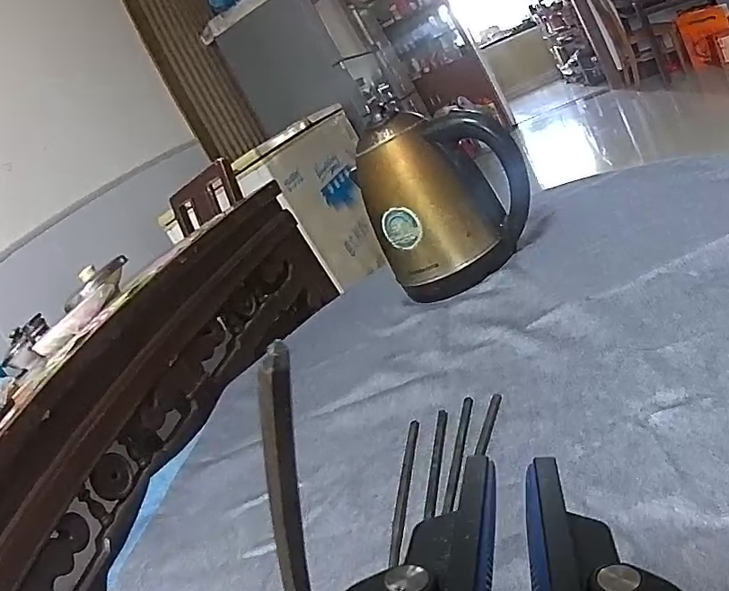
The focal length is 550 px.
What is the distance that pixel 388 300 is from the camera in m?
0.746

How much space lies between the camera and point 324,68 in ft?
9.642

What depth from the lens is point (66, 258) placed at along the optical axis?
5.838 ft

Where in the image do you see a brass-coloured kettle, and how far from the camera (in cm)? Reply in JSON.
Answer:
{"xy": [435, 225], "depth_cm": 61.6}

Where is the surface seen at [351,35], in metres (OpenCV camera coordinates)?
(-0.161, -1.688, 3.340)

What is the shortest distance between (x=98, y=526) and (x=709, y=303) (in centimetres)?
68.9

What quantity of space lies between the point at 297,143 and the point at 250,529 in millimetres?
1924

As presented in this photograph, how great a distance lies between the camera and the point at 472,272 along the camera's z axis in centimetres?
62.5

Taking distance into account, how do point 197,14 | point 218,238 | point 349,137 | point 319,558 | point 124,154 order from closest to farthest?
point 319,558
point 218,238
point 124,154
point 349,137
point 197,14

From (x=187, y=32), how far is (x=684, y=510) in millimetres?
3332

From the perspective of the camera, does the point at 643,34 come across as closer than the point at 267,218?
No

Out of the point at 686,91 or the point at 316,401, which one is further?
the point at 686,91

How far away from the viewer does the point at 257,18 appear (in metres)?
2.875

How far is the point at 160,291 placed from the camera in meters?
0.803

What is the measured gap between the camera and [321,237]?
208.9 centimetres

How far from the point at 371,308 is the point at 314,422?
227 mm

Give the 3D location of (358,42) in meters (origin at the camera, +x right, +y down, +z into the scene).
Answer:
(-0.114, -1.693, 3.459)

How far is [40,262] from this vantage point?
1671 mm
